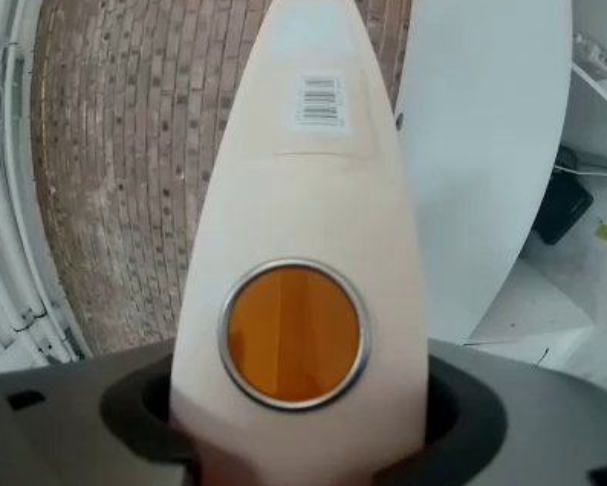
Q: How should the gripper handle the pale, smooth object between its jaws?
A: Hold it gently but firmly.
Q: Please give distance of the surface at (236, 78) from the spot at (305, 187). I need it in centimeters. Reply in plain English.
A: It's about 82.6 cm.
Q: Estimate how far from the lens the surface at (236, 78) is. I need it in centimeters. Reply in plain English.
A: 66.1 cm or so.
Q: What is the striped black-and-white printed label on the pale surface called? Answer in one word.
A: Barcode
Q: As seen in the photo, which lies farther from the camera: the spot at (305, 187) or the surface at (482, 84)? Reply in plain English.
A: Looks like the surface at (482, 84).
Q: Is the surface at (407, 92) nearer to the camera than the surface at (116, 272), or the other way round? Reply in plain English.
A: Going with the surface at (407, 92).
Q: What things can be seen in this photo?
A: A pale tapered object with a sticker and a metal-rimmed orange disc, dark gripper parts, a brick surface, a large white panel, white pipes and a black box with cables.
